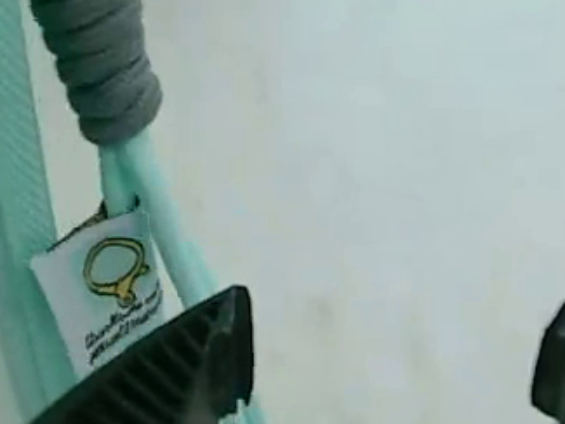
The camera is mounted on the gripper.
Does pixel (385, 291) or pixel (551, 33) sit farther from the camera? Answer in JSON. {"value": "pixel (551, 33)"}
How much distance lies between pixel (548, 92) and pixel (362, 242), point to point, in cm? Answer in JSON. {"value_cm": 12.2}
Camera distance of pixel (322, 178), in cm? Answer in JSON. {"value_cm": 31.0}
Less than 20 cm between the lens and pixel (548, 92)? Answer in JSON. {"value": false}
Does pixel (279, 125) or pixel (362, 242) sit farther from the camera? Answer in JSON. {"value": "pixel (279, 125)"}
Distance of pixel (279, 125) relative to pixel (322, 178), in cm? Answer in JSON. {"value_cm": 3.7}
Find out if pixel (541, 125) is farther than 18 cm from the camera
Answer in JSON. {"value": true}
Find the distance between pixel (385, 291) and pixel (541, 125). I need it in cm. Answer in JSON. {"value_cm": 11.2}
